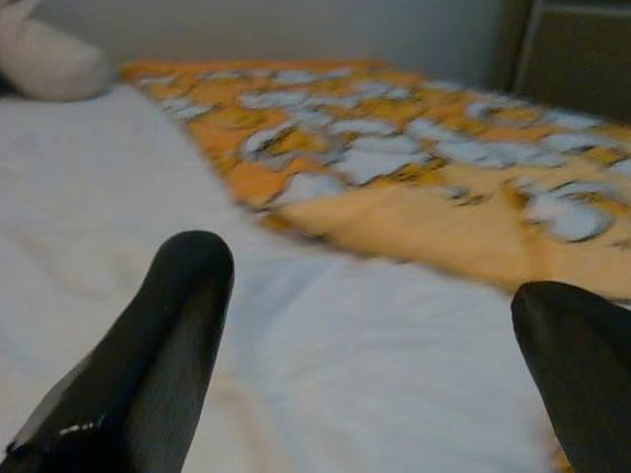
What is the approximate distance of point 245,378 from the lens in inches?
12.79

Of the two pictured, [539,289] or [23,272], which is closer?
[539,289]

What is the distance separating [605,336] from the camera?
0.234ft

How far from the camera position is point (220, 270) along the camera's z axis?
0.312 ft

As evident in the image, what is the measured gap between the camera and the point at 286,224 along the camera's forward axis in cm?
50.7

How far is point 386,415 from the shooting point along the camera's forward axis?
0.30 metres

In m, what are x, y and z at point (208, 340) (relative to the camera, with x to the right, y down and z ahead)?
(-0.021, 0.020, 0.089)

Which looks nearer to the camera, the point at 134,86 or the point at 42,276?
the point at 42,276

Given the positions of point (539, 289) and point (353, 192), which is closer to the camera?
point (539, 289)

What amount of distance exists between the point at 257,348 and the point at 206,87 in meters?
0.86

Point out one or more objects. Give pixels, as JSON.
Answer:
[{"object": "dark cabinet", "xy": [613, 49]}]

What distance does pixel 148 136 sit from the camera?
0.79 meters

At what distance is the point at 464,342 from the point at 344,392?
111 millimetres

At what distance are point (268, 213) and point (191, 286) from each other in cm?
44.5

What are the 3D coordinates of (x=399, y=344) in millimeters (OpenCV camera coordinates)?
(67, 87, 362)

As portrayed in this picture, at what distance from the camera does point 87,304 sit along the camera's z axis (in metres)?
0.40

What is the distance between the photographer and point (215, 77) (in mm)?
1159

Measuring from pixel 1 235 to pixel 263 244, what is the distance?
0.28 m
